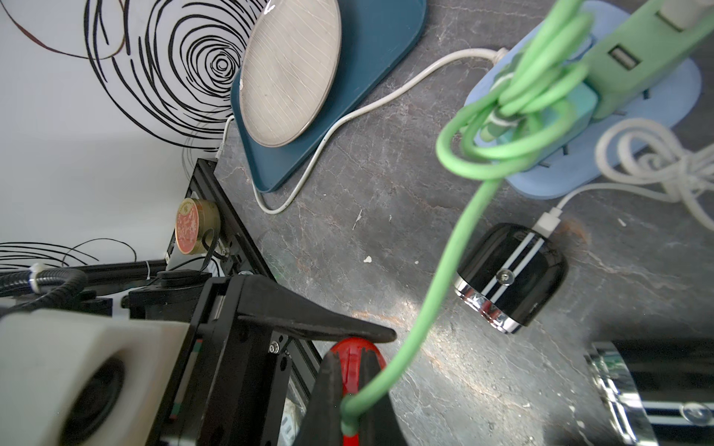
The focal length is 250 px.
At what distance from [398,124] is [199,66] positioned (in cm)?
39.6

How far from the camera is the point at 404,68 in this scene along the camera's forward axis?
0.259 m

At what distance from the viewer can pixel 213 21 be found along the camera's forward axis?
1.359 feet

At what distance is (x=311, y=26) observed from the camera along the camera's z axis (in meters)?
0.313

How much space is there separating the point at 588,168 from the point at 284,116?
0.319m

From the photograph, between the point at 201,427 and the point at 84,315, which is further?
the point at 201,427

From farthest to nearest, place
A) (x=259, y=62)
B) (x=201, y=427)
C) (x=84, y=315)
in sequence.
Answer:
(x=259, y=62) > (x=201, y=427) > (x=84, y=315)

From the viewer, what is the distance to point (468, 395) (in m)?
0.215

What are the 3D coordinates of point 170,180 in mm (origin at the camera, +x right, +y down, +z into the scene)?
(-378, -81, 530)

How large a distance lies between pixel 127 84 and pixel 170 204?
238 mm

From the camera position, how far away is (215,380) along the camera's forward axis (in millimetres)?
110

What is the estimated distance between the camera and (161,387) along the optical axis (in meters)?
0.085

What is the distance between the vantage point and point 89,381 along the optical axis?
0.185ft

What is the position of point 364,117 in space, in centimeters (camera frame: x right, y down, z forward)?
(1.7, -11.1, 28.7)

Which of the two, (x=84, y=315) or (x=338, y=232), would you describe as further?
(x=338, y=232)

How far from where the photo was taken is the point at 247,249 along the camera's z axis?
0.414m

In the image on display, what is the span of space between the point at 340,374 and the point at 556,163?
0.179m

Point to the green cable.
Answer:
(437,277)
